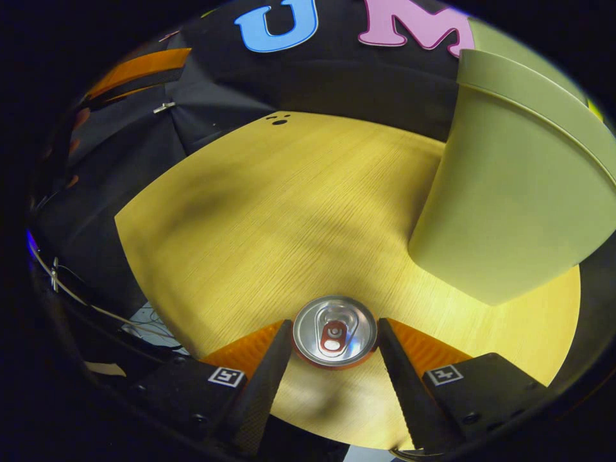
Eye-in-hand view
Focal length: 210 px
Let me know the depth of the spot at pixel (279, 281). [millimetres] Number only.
251

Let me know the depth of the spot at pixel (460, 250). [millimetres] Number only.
162

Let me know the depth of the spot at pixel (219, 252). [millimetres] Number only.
294

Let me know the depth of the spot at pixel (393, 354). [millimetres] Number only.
91

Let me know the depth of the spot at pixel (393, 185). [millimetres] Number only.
346

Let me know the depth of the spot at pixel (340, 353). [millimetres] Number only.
112

